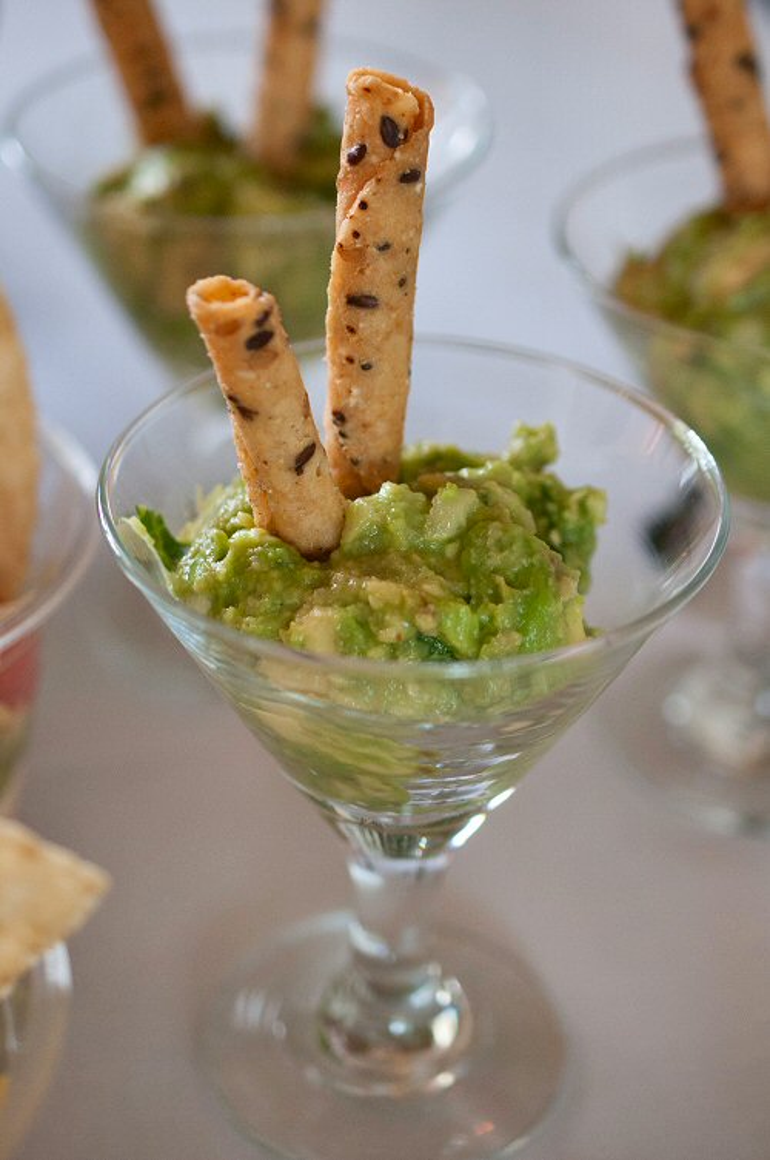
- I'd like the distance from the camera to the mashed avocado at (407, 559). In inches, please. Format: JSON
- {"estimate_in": 11.4}
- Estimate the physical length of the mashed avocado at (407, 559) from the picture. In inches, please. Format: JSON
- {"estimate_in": 2.2}
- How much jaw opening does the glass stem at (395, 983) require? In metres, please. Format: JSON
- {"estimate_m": 0.020}
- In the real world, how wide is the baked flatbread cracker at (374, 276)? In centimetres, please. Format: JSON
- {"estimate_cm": 1.1}
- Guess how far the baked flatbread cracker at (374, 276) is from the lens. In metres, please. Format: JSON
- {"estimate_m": 0.280}
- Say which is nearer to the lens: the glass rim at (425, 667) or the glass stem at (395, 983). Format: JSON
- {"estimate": "glass rim"}
